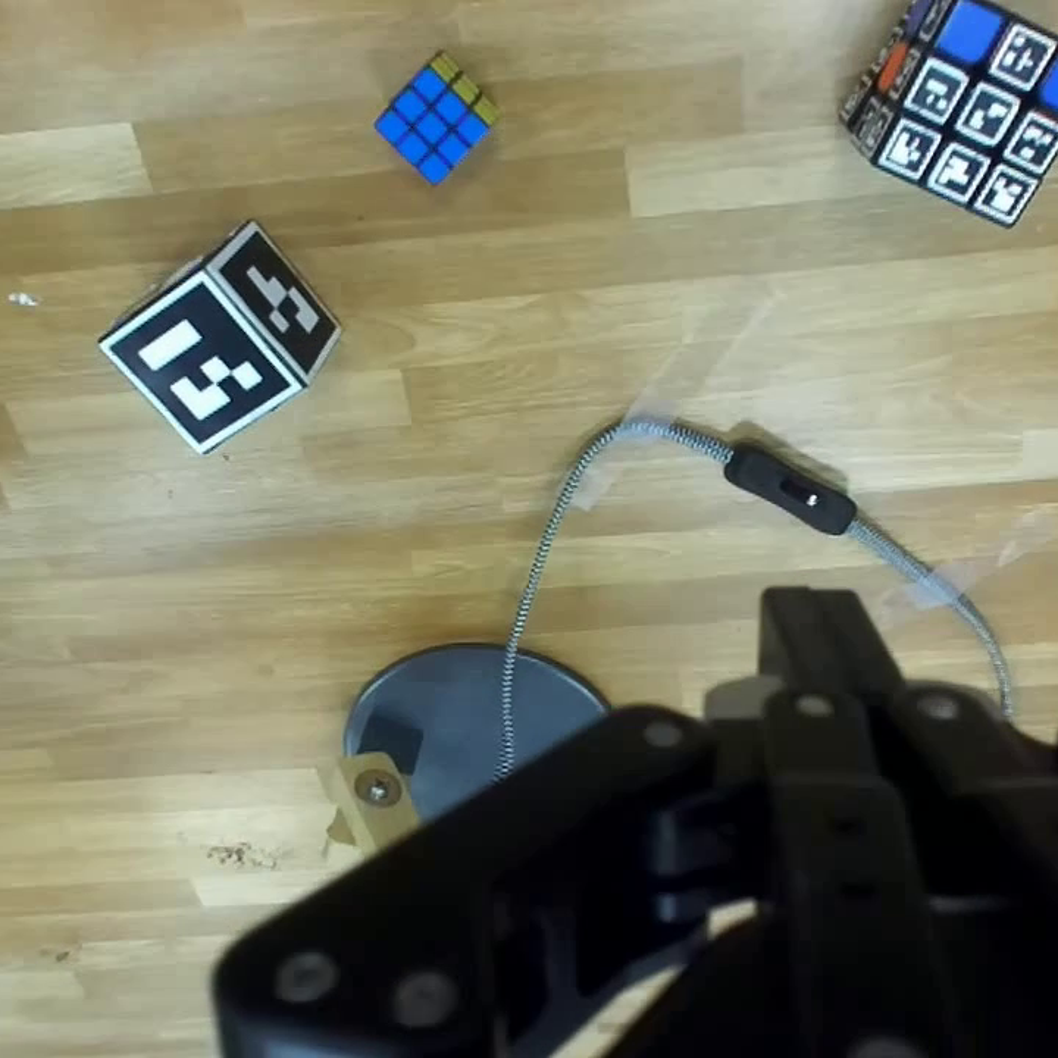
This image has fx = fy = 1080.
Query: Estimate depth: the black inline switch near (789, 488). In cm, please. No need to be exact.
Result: 46 centimetres
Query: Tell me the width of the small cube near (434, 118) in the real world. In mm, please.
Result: 35 millimetres
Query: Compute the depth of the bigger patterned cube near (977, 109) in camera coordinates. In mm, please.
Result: 340 millimetres
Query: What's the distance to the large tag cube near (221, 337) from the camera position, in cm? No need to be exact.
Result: 38 centimetres
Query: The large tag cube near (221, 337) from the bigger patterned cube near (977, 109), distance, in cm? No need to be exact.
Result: 27 centimetres
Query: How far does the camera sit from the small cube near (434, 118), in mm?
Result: 365 millimetres
